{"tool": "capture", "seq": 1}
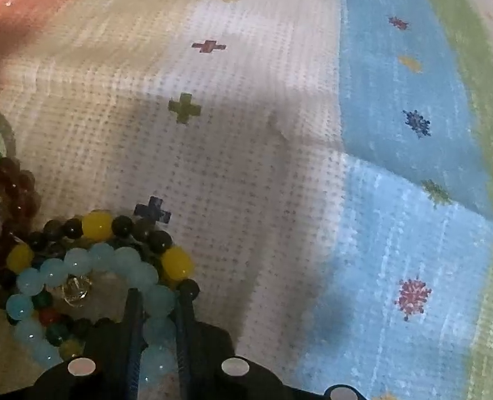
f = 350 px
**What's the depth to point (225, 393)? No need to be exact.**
It's about 7 cm away.

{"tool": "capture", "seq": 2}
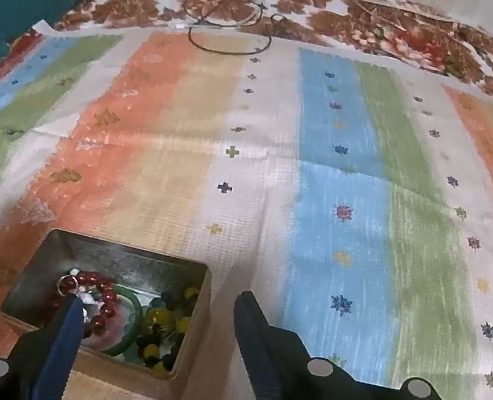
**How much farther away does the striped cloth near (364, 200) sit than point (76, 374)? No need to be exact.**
It's 17 cm farther away.

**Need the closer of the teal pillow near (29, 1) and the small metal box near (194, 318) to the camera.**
It's the small metal box.

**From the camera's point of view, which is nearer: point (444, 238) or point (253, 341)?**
Point (253, 341) is closer to the camera.

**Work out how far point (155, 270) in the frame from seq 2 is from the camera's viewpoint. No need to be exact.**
That's 26 cm.

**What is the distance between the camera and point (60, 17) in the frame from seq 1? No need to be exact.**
It's about 19 cm away.

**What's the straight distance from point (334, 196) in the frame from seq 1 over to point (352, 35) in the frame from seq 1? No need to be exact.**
They're about 14 cm apart.

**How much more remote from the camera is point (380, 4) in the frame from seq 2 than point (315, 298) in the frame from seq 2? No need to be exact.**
Point (380, 4) in the frame from seq 2 is farther by 53 cm.

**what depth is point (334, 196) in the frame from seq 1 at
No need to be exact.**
Maybe 16 cm.

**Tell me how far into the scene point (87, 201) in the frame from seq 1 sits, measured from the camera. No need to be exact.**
Depth: 15 cm.

